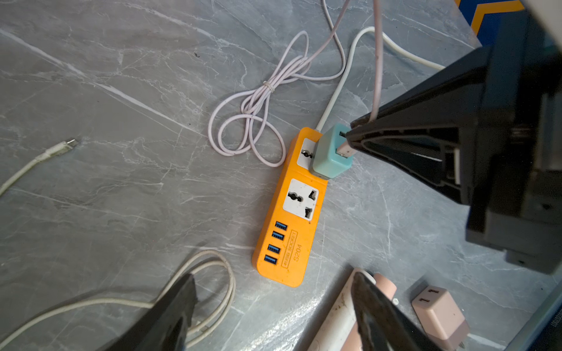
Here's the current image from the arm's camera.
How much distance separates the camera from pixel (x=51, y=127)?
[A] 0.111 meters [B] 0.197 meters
B
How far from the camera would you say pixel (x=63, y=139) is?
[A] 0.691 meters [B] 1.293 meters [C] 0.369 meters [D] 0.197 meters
D
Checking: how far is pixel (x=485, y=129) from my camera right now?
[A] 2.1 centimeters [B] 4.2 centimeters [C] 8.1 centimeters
C
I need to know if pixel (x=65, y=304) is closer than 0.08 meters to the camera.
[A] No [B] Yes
A
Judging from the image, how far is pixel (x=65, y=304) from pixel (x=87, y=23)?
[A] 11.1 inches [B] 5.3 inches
A
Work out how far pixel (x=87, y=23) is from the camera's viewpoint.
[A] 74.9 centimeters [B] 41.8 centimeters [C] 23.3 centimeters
C
